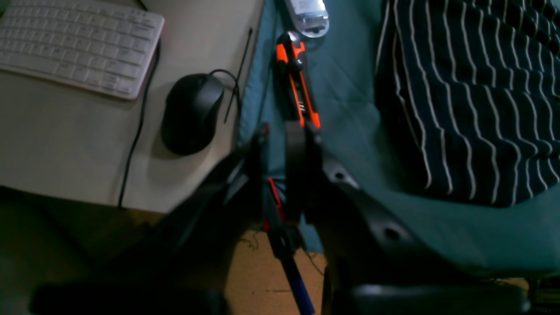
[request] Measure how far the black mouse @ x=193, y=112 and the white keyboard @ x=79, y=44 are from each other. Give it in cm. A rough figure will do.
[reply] I get 20 cm.
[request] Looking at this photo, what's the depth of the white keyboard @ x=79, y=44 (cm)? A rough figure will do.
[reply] About 31 cm.
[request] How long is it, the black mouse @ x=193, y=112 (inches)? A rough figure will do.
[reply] close to 4 in
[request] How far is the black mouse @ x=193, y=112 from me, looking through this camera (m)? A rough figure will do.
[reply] Roughly 0.27 m.
